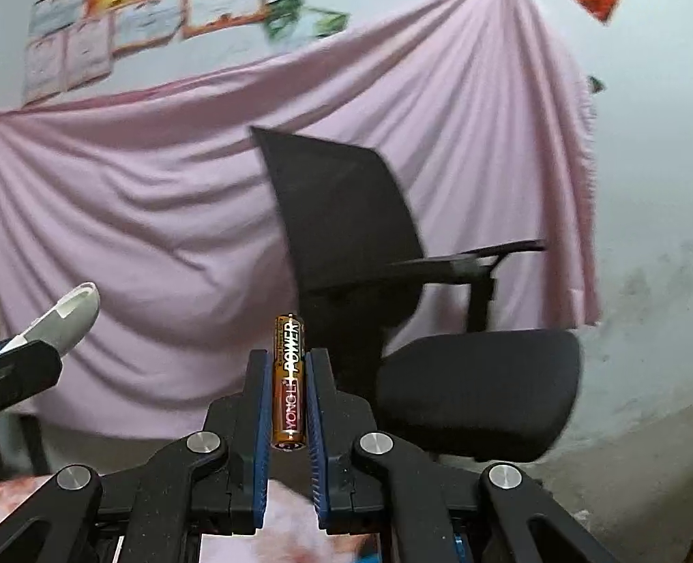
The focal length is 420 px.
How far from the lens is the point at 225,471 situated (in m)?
0.07

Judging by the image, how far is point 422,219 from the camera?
1058 mm

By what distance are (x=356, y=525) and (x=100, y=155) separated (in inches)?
48.54

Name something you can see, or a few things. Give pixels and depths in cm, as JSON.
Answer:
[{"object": "battery", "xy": [288, 388], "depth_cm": 11.3}]

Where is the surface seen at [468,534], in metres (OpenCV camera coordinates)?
(0.026, 0.050, 0.070)

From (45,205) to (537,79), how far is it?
146.7 centimetres

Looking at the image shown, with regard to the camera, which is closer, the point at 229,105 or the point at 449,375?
the point at 449,375

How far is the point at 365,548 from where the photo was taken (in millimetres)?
377

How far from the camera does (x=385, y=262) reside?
83.5cm

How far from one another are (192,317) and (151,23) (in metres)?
0.94

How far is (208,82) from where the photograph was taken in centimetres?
97.3

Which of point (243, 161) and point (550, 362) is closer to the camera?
point (550, 362)

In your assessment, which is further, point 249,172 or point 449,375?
point 249,172

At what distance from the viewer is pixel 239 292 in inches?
40.58

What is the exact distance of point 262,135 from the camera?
27.85 inches

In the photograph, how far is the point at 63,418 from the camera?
101.5 cm

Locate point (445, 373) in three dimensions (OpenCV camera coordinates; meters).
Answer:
(0.169, 0.155, 0.688)

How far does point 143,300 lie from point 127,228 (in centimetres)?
20.3
